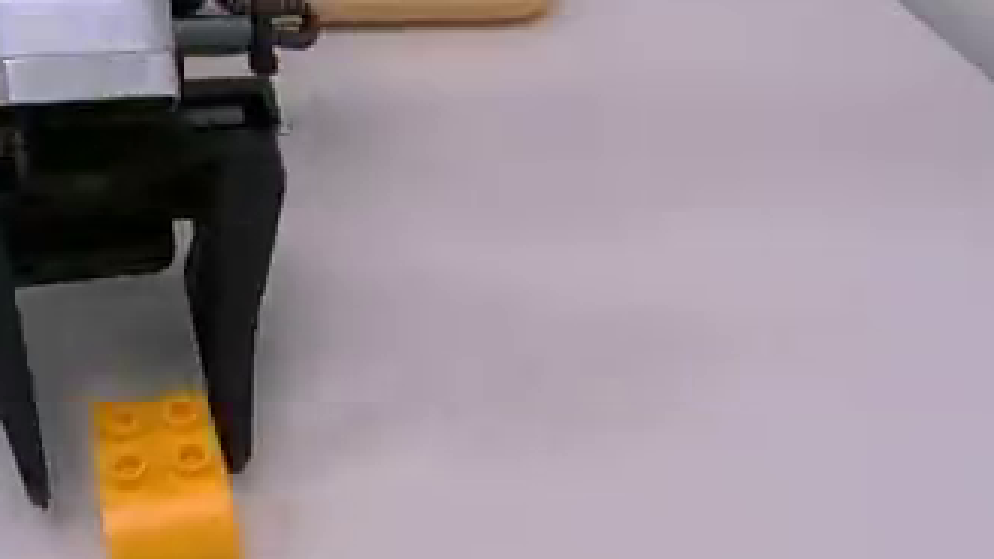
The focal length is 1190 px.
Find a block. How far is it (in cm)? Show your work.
Position in the image: (170, 530)
Opposite edges: (101, 504), (227, 485)
Apparent size = sqrt((227 - 101)^2 + (504 - 485)^2) = 127 px
Actual size ≈ 3.1 cm
Distance from the camera = focal length * actual size / apparent size = 1190 * 3.1 / 127 = 29.0 cm
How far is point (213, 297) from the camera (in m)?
0.311
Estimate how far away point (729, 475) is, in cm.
34.2
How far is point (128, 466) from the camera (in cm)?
29.7
